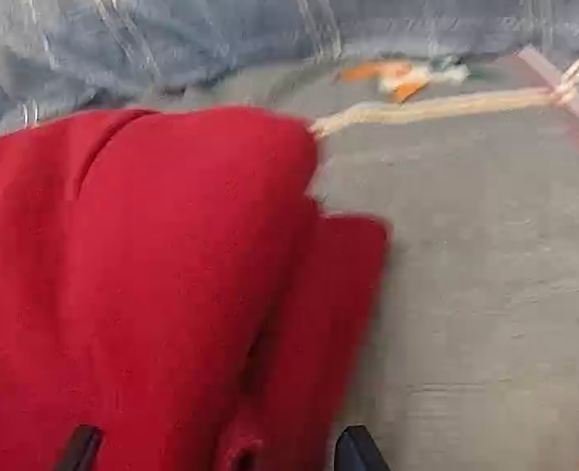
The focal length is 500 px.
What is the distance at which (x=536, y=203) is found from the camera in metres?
0.203

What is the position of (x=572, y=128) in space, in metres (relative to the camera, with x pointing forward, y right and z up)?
(0.231, 0.149, 0.060)

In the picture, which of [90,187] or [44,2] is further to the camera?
[44,2]

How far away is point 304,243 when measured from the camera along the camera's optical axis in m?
0.149

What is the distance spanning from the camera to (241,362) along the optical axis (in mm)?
115

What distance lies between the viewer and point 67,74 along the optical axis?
0.418 metres

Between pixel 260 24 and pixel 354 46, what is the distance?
7.4cm

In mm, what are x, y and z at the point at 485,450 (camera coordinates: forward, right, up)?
(137, 63, -63)

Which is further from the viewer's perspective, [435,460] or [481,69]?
[481,69]

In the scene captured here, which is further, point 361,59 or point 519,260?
point 361,59

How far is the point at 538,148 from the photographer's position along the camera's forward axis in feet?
0.746

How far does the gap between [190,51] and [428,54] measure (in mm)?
191

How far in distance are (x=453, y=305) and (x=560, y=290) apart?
43 mm

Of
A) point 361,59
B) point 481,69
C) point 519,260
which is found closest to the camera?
point 519,260

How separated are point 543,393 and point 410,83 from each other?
0.226m

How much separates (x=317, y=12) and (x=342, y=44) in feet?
0.106

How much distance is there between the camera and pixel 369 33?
14.38 inches

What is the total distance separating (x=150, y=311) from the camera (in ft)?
0.381

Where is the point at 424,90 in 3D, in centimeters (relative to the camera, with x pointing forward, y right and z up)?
(30.1, 8.6, 9.2)

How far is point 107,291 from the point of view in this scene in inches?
4.86

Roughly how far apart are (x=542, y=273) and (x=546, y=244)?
15 mm

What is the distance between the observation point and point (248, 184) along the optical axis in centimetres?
13.9

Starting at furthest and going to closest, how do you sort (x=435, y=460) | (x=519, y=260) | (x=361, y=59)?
(x=361, y=59) > (x=519, y=260) > (x=435, y=460)
